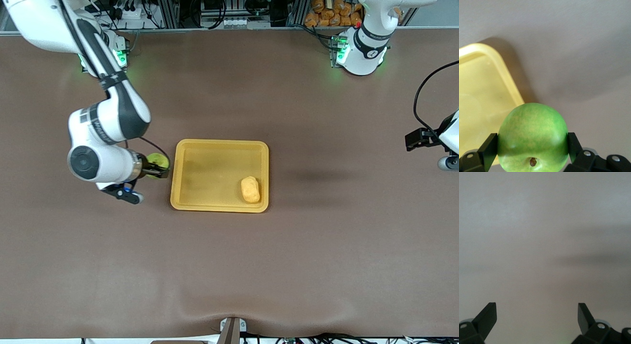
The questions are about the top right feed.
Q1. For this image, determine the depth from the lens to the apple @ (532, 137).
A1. around 0.128 m

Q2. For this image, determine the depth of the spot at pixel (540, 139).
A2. around 0.129 m

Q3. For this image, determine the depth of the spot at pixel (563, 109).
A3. around 0.291 m

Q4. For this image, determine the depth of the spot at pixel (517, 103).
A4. around 0.246 m

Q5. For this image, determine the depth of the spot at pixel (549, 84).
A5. around 0.264 m

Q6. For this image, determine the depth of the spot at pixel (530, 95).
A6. around 0.275 m

